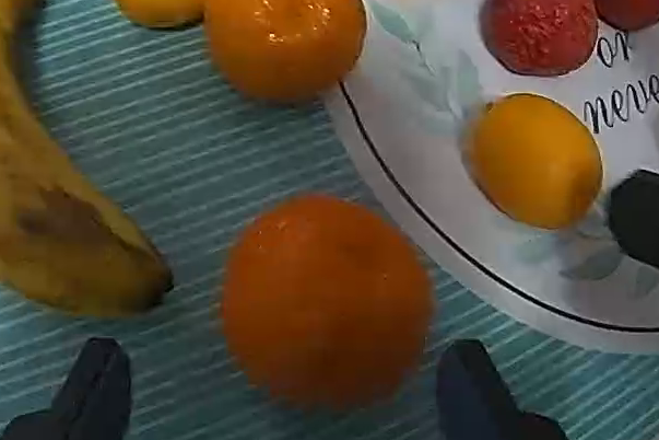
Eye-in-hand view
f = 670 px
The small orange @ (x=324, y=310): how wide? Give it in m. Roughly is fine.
around 0.04 m
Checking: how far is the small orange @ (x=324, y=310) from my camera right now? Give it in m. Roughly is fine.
around 0.12 m
